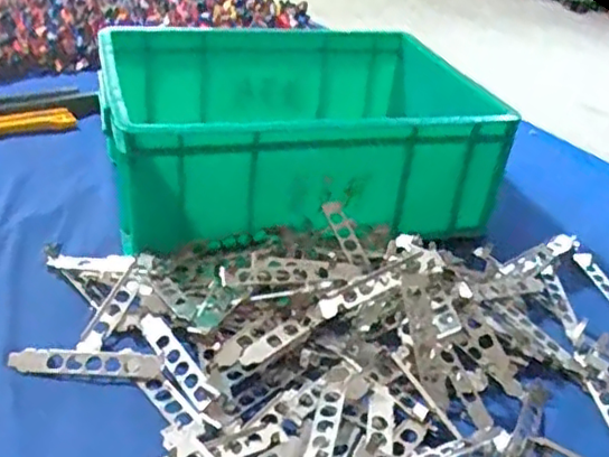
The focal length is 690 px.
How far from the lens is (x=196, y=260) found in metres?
0.664

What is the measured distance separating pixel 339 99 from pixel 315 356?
1.551 feet

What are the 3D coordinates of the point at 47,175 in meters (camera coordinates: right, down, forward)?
(-0.303, -0.063, 0.817)

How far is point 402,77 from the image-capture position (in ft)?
3.120

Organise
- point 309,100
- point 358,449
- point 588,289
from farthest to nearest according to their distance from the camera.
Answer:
point 309,100, point 588,289, point 358,449

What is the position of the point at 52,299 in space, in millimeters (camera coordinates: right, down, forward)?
(-229, 64, 628)

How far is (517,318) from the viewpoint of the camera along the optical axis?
2.026ft

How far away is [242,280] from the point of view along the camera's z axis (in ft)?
1.937

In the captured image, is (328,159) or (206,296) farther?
(328,159)

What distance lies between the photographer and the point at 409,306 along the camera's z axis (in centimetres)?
57.1

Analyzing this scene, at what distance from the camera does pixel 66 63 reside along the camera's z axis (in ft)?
3.725

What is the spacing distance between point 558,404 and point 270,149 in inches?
13.12

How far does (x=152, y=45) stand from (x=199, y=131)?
0.917ft

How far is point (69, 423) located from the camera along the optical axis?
19.89 inches

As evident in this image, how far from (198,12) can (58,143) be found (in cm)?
56.9

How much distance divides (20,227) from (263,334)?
309mm

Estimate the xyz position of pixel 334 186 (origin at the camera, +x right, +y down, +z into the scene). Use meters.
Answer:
(0.030, -0.043, 0.702)

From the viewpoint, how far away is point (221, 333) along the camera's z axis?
1.888ft

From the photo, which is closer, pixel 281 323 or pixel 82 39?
pixel 281 323

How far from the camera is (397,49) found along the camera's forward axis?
36.52 inches

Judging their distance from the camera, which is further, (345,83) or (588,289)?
(345,83)

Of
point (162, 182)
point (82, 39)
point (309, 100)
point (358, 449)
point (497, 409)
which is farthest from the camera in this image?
point (82, 39)

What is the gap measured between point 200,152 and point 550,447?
1.234 ft
